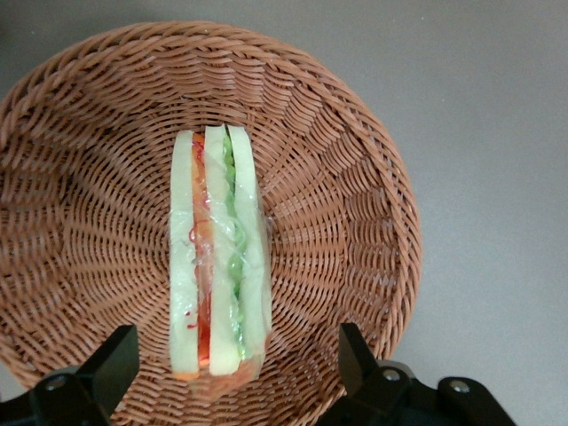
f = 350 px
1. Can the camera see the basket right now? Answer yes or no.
Yes
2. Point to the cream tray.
I can't tell, because I don't see any cream tray.
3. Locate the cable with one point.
I can't find the cable in this picture.
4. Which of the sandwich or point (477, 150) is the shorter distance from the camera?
The sandwich
